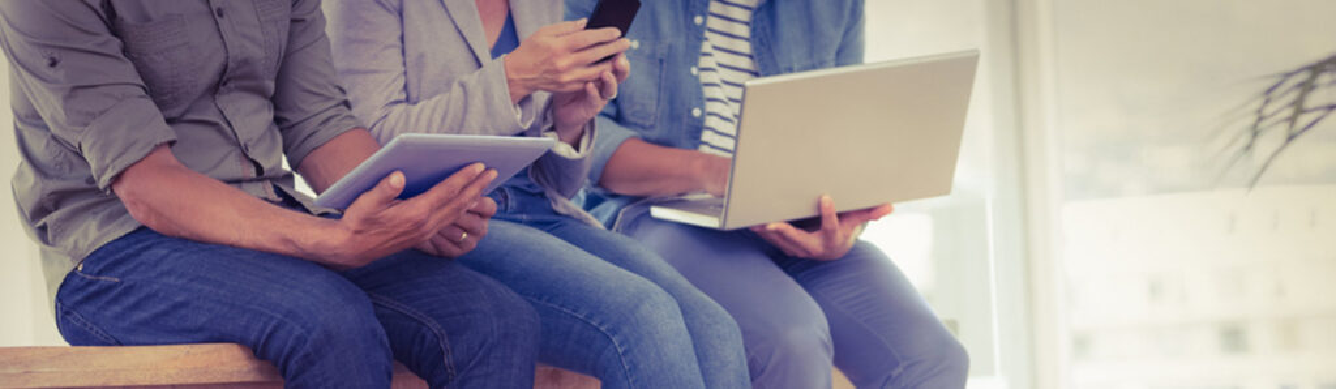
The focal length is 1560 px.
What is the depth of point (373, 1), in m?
2.045
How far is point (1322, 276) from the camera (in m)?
2.908
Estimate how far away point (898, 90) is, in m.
2.037
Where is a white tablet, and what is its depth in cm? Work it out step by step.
Pixel: (436, 163)
Edge pixels: (316, 199), (553, 140)
Size in pixels = √((553 - 316)² + (199 - 140)²) = 244 px
Real size ≈ 25.8 cm
Depth = focal length · real size / size in pixels = 1560 · 25.8 / 244 = 165.0 cm
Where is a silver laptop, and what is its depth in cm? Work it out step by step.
Pixel: (839, 141)
Edge pixels: (650, 210), (972, 85)
Size in pixels = √((972 - 650)² + (210 - 85)²) = 345 px
Real size ≈ 45.5 cm
Depth = focal length · real size / size in pixels = 1560 · 45.5 / 345 = 205.7 cm
